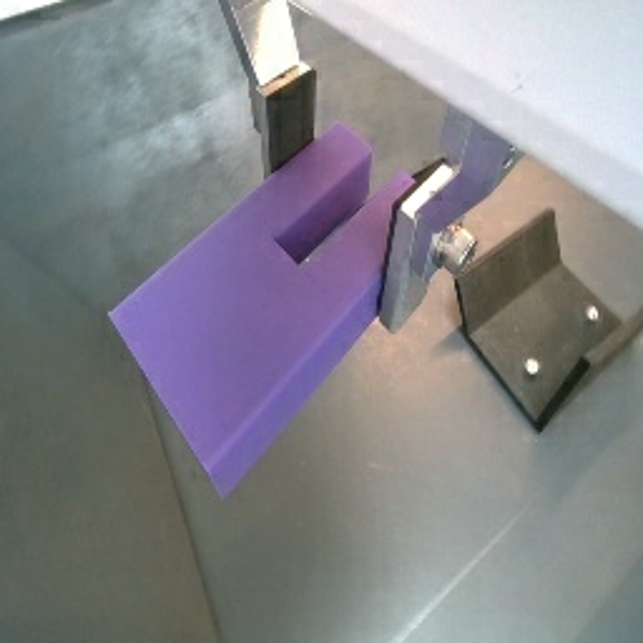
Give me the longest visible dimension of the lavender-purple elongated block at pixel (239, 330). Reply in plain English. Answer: End to end, the lavender-purple elongated block at pixel (239, 330) spans about 10.7 centimetres.
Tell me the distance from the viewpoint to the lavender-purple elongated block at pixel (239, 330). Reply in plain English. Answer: From the viewpoint of this photo, the lavender-purple elongated block at pixel (239, 330) is 12.4 centimetres away.
